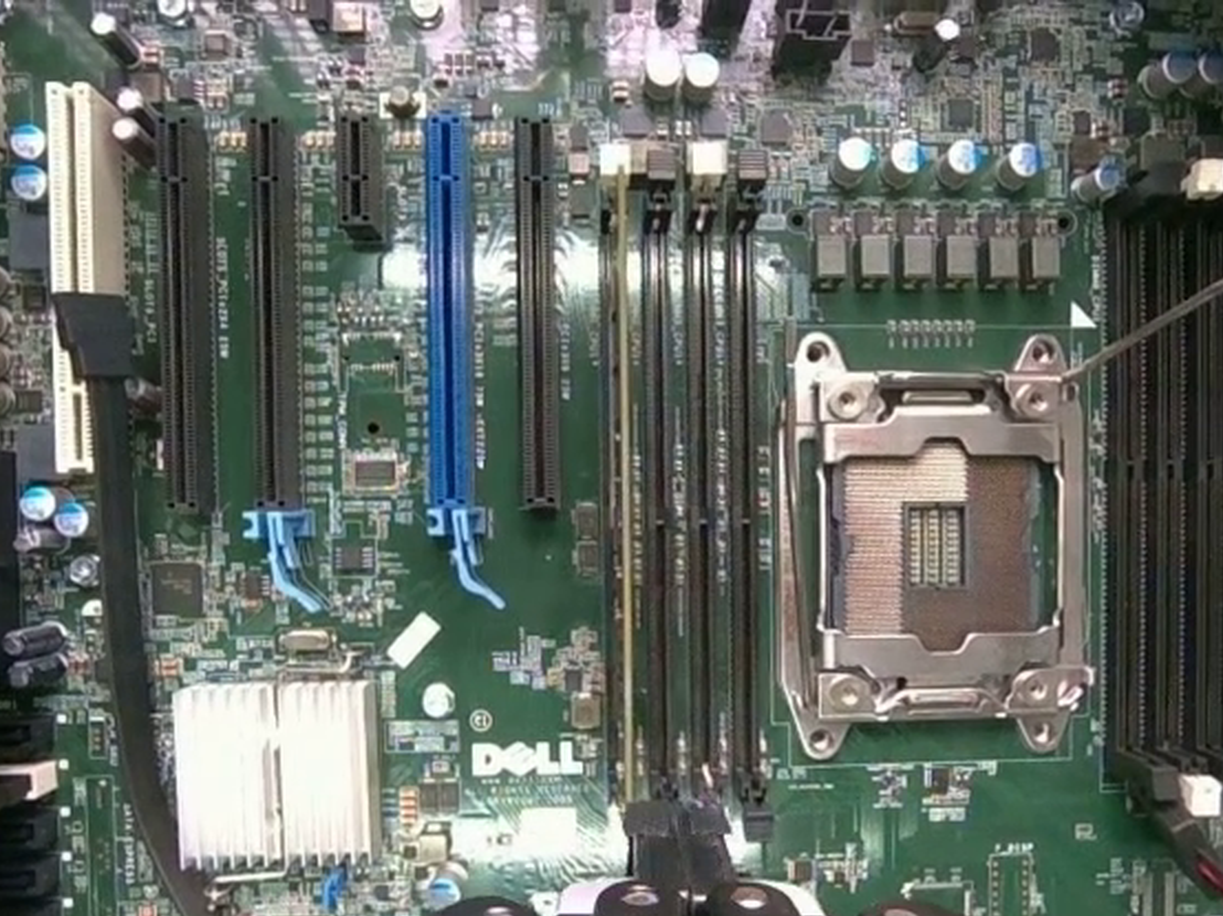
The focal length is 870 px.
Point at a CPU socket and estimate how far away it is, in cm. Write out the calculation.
Position in the image: (934, 539)
Edges: (926, 375), (936, 721)
Span in the image = sqrt((936 - 926)**2 + (721 - 375)**2) = 346 px
Physical span ~ 8.4 cm
Depth = focal length * physical span / span in the image = 870 * 8.4 / 346 = 21.1 cm
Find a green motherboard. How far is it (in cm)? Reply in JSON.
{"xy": [493, 641], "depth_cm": 21.0}
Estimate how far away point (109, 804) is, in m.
0.21
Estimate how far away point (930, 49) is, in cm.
20.6
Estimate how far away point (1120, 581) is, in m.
0.21
